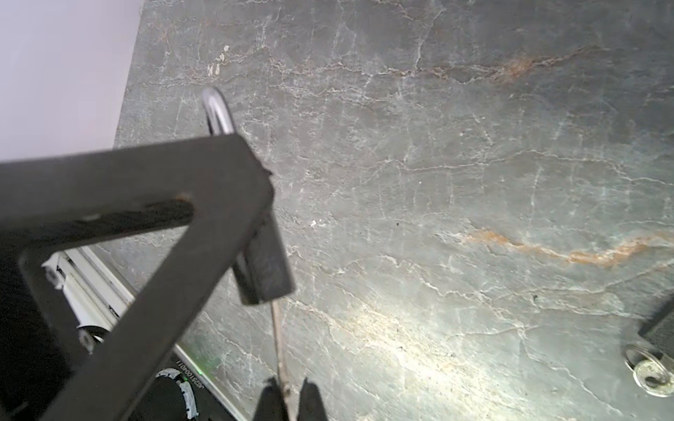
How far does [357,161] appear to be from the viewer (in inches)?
11.23

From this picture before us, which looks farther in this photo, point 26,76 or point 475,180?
point 26,76

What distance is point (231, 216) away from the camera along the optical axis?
0.065 m

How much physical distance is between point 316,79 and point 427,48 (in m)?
0.090

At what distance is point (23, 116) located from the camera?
14.83 inches

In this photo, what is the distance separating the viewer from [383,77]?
0.274 meters

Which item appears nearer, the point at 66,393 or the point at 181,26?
the point at 66,393

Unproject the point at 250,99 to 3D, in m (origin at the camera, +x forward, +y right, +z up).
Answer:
(0.332, -0.084, 0.101)

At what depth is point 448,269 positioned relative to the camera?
25.8cm

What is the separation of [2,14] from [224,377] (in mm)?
435

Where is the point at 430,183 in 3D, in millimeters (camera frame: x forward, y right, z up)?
(261, 63, 18)

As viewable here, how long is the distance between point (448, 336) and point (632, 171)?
13.7 cm

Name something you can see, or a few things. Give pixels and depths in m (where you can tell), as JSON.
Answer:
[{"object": "ring", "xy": [651, 374]}, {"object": "padlock", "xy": [268, 265], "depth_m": 0.073}, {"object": "thin metal key", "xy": [278, 336]}]

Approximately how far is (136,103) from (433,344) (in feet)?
1.356

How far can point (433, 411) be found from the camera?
26.5 cm

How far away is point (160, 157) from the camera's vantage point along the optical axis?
2.45 inches

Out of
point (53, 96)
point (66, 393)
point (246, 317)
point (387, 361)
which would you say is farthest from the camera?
point (53, 96)

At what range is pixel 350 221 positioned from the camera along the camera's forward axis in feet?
0.948
